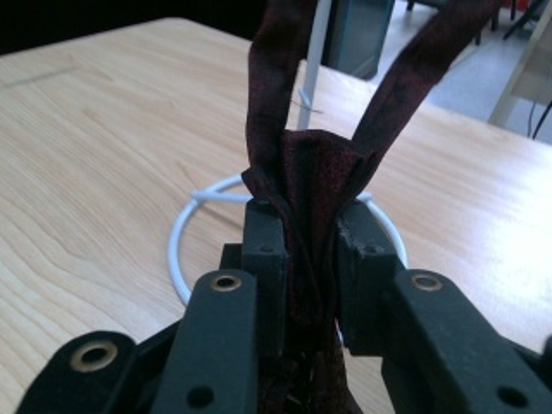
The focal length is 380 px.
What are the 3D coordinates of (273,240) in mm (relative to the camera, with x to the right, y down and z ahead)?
(-1, 7, 82)

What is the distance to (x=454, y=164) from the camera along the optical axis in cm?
30.2

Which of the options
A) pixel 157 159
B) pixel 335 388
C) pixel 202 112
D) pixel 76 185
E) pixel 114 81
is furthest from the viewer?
pixel 114 81

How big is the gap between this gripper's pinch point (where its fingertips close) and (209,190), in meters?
0.14

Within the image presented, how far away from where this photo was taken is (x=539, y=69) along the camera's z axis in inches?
45.25

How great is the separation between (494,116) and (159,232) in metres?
1.45

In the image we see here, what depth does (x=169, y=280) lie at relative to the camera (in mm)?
195

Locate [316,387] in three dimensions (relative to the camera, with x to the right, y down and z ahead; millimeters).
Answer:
(10, 45, 94)

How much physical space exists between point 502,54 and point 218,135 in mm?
3130

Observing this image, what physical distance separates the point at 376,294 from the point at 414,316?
0.051ft

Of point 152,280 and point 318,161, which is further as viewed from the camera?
point 152,280

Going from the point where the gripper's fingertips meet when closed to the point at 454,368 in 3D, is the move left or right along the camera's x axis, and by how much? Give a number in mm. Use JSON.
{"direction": "right", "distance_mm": 17}

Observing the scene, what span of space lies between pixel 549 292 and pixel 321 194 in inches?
7.49

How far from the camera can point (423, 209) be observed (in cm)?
25.5

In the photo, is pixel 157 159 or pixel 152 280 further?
pixel 157 159

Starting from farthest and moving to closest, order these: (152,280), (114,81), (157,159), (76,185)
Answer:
1. (114,81)
2. (157,159)
3. (76,185)
4. (152,280)

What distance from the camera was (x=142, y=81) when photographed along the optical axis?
1.214 feet

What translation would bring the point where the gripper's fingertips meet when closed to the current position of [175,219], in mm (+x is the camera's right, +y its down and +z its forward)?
(-70, -1, 116)

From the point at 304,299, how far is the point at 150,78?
0.35 meters

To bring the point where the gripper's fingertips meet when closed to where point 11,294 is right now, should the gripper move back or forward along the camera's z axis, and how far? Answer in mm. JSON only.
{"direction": "forward", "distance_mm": 69}

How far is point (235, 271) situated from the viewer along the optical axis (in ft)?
0.24

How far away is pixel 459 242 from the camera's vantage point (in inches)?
9.21

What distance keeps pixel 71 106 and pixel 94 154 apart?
3.32 inches

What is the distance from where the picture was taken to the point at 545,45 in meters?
1.11

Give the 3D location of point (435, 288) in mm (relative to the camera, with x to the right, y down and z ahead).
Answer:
(30, 15, 70)

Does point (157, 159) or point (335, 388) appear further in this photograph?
point (157, 159)

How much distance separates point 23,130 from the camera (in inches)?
11.48
